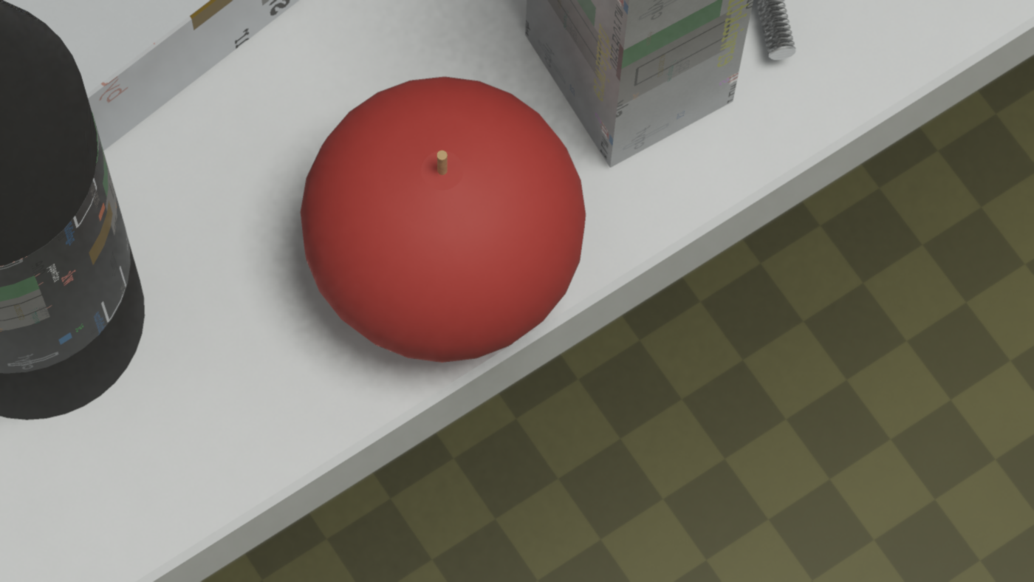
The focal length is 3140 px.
Prompt: What distance is point (487, 129) from the camera at? [inches] No need to be exact. Digits only.
Response: 31

Prompt: What distance is point (829, 160) from the camera at? [inches] No need to be exact. Digits only.
Response: 34

Prompt: What distance is point (69, 78) from the camera at? [inches] No need to be exact. Digits only.
Response: 28

Prompt: What distance is point (165, 574) from the camera at? [inches] No need to be exact. Digits only.
Response: 33

Prompt: What distance is point (1012, 216) from the camera at? [inches] No need to be exact. Digits only.
Response: 60

Prompt: What distance is point (749, 66) from the camera at? [inches] No need to be exact. Digits only.
Response: 34

Prompt: Estimate depth: point (699, 12). [inches] No need to be exact. Digits only.
Response: 31

Prompt: distance point (749, 66) and point (69, 78)
[inches] No need to be exact. Digits only.
Response: 9

